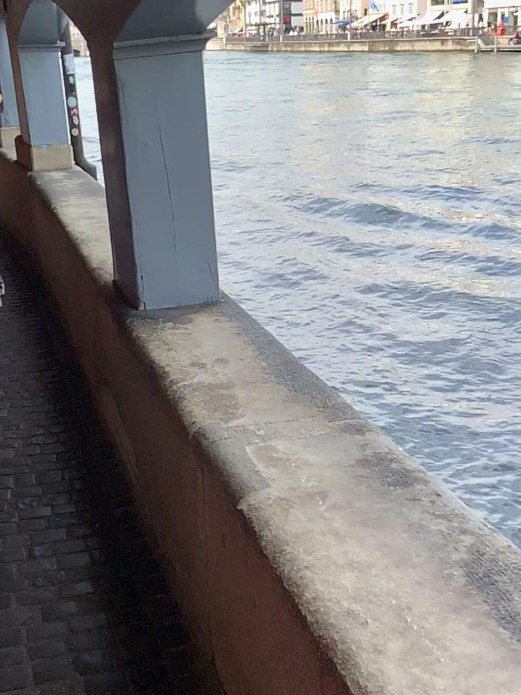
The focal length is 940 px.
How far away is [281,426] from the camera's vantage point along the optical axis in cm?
219

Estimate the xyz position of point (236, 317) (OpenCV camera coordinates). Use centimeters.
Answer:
(-8, -10, 303)

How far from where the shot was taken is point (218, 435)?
217 cm

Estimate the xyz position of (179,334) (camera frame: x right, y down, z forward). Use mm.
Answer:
(-248, -39, 2867)

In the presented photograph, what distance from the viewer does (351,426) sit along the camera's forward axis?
2.20 metres

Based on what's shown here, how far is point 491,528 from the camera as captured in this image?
177cm

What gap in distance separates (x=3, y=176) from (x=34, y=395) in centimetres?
136

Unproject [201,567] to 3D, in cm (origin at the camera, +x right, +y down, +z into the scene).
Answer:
(-14, 52, 218)

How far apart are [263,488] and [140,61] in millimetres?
1612

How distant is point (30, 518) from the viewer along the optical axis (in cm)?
310

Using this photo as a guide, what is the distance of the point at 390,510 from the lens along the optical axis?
5.92ft

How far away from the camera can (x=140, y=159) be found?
3.05m

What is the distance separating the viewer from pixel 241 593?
1888 mm

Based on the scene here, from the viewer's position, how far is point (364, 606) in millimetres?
1487
